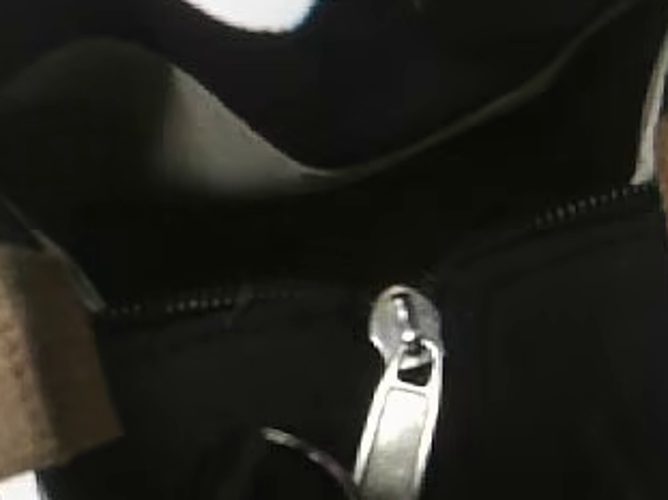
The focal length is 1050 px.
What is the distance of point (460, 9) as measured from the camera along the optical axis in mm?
146

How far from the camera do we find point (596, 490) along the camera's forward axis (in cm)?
10.6

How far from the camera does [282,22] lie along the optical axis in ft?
1.213

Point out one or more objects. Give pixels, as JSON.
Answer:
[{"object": "zipper", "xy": [398, 301]}]

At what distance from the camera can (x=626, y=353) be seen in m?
0.139
